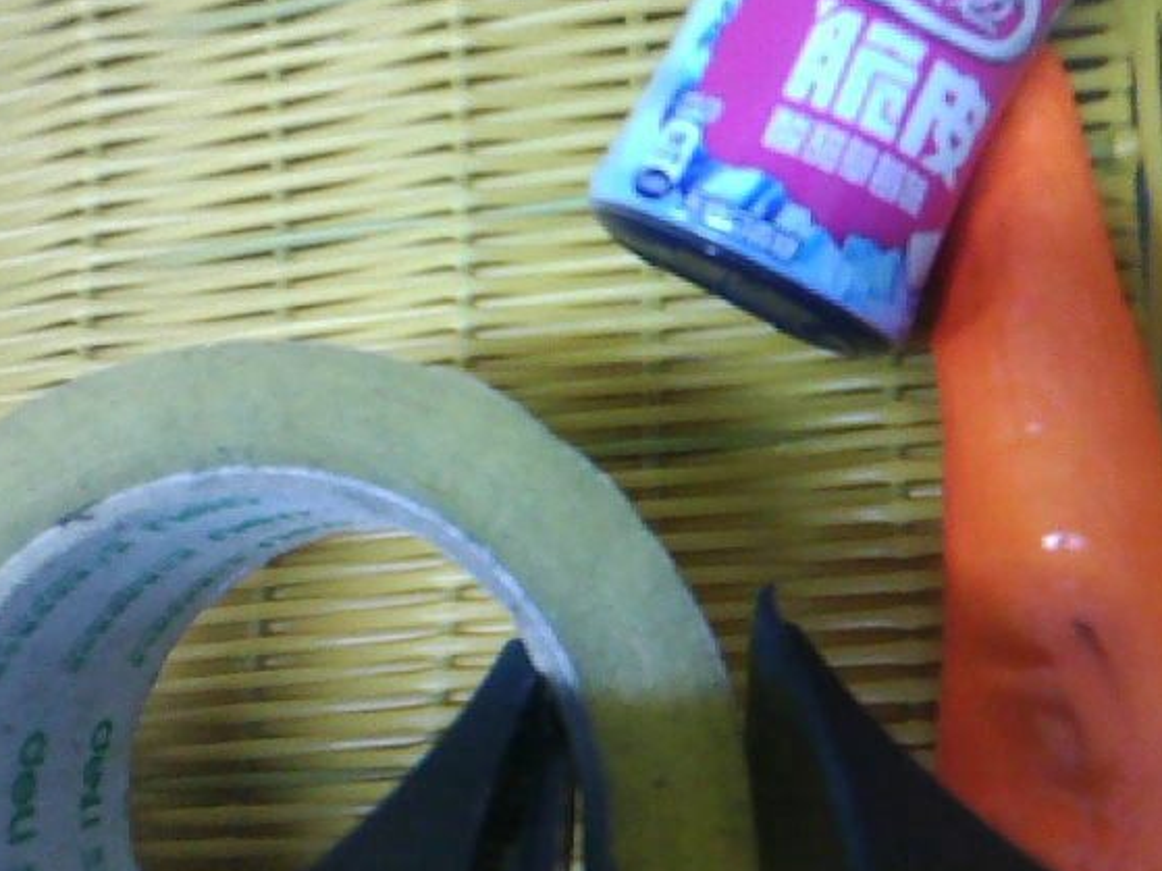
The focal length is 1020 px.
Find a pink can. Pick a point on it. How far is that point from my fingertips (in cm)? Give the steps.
Where the fingertips would meet: pixel (661, 712), depth ≈ 11.7 cm
Pink can: pixel (851, 125), depth ≈ 12.4 cm
Forward = object depth - fingertip depth = 12.4 - 11.7 = 0.7 cm
Right of the fingertips ≈ 2.3 cm
Down from the fingertips ≈ -6.9 cm
Total distance = sqrt(forward^2 + right^2 + down^2) = sqrt(0.7^2 + 2.3^2 + (-6.9)^2) = 7.3 cm
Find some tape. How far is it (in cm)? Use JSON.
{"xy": [395, 458], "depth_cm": 9.8}
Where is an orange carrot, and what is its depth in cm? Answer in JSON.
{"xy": [1059, 583], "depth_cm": 12.2}
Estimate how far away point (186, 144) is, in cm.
18.9
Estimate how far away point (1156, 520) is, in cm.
12.4
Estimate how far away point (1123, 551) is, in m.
0.12
